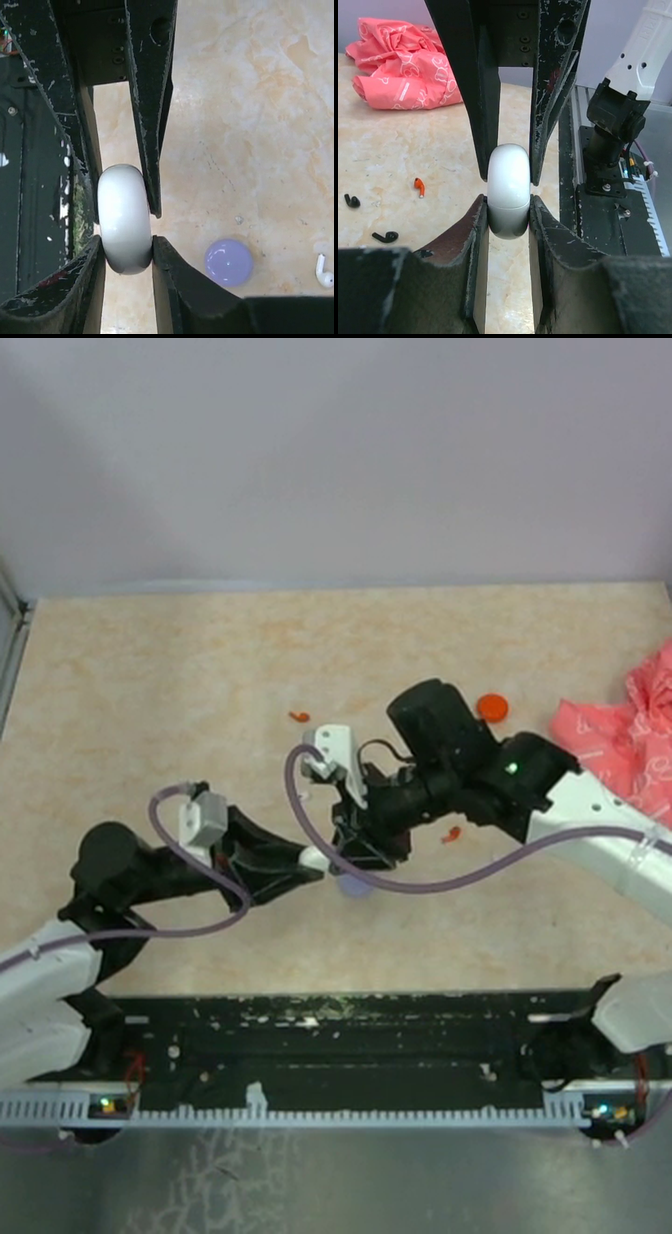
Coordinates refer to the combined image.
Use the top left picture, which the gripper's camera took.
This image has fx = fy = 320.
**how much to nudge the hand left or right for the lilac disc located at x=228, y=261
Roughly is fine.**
right: 9 cm

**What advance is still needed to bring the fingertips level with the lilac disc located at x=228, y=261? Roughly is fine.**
about 8 cm

